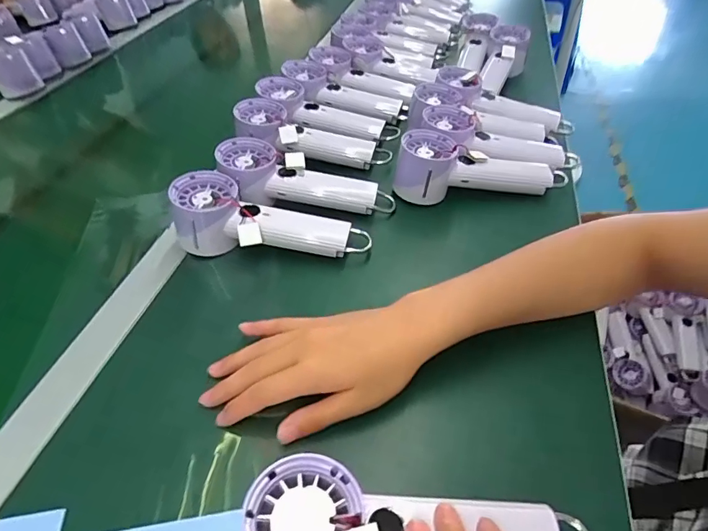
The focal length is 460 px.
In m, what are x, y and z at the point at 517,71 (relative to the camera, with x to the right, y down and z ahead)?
(0.263, -0.312, 0.734)

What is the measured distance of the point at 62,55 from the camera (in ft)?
2.70

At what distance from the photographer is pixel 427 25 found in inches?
33.64

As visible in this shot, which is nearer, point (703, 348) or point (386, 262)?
point (386, 262)

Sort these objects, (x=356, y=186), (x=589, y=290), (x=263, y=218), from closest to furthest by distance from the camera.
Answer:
(x=589, y=290)
(x=263, y=218)
(x=356, y=186)

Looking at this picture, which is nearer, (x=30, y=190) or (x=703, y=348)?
(x=703, y=348)

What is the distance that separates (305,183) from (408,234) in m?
0.12

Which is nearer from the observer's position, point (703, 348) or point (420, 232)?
point (420, 232)

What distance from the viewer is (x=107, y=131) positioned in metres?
1.12

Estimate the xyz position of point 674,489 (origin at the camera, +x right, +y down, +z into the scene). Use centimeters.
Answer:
(26.4, 18.5, 37.1)

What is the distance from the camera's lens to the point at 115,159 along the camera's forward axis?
3.797 ft

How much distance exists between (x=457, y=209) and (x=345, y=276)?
0.15 metres

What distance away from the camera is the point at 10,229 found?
109.6 centimetres

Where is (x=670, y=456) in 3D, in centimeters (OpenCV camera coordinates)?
(28.7, 17.4, 40.9)

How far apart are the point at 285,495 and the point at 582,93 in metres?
2.57

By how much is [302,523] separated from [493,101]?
55.5 cm

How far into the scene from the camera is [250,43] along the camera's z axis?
4.708 feet

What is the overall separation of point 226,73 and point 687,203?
2.21m

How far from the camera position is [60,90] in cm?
81.6

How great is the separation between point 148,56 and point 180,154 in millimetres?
252

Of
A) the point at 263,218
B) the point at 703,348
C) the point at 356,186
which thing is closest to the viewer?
the point at 263,218

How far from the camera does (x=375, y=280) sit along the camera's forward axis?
51.5 cm

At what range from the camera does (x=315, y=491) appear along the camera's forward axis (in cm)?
25.1
